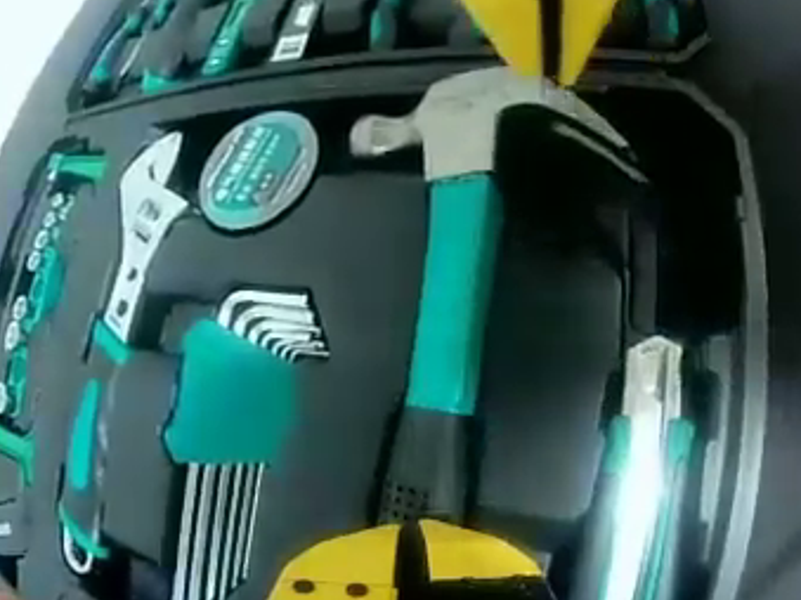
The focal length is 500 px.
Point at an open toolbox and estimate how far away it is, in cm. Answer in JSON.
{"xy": [575, 291], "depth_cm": 13.7}
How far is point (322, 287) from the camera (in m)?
0.162
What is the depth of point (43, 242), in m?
0.225
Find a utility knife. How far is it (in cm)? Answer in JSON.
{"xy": [648, 445], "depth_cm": 12.2}
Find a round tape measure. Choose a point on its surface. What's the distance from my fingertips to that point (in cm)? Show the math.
Where the fingertips would meet: pixel (385, 493), depth ~ 12.4 cm
Round tape measure: pixel (256, 166), depth ~ 18.5 cm
Forward = object depth - fingertip depth = 18.5 - 12.4 = 6.1 cm
Right of the fingertips ~ -5.2 cm
Down from the fingertips ~ -10.3 cm
Straight-line distance = sqrt(forward**2 + right**2 + down**2) = sqrt(6.1**2 + (-5.2)**2 + (-10.3)**2) = 13.1 cm
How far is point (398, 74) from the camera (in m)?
0.181
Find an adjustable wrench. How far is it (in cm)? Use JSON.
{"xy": [128, 232], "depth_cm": 20.2}
